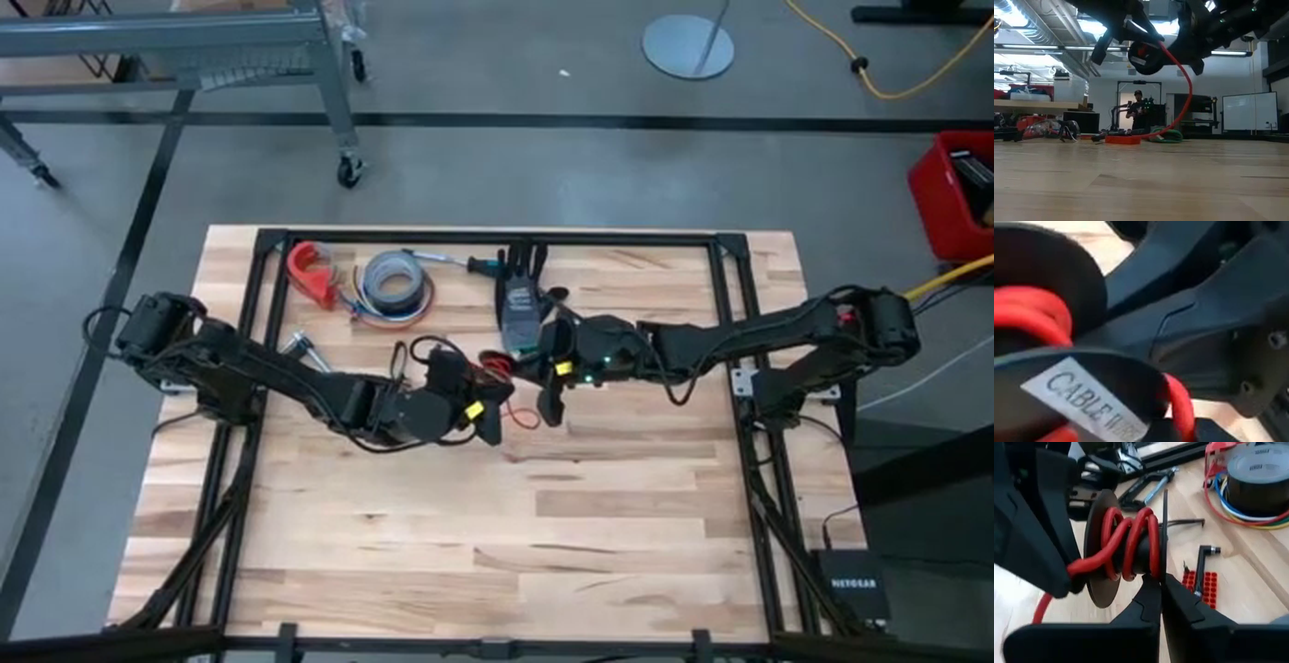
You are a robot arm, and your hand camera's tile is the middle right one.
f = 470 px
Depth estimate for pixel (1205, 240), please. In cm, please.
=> Pixel (1205, 240) sits about 14 cm away.
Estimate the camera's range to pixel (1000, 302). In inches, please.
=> Maybe 4 in.
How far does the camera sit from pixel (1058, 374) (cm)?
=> Maybe 9 cm.
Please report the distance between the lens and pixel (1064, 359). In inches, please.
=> It's 3 in away.
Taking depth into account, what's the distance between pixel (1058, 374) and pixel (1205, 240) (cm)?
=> Looks like 7 cm.
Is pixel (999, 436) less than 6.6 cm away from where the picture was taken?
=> Nope
